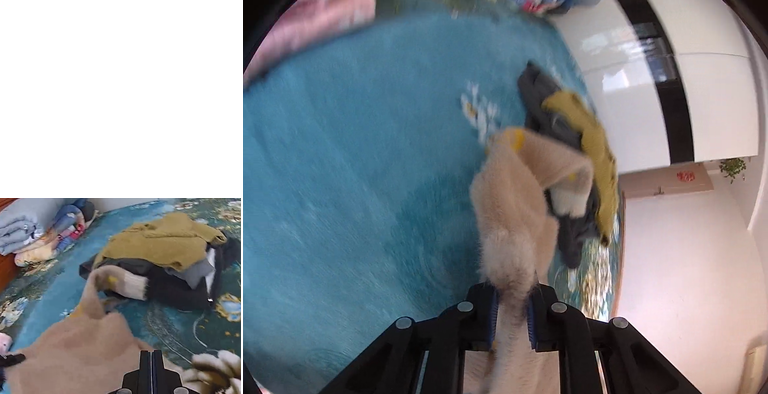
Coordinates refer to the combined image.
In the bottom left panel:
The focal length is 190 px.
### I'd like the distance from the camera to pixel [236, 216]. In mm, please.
It's 708mm away.

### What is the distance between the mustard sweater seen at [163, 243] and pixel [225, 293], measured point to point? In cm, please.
19.0cm or so.

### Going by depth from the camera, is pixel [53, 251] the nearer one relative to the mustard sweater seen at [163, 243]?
no

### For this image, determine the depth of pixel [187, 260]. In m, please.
0.362m, roughly.

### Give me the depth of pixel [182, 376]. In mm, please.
Somewhere near 289mm.

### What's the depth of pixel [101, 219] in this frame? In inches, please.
Looks like 56.2in.

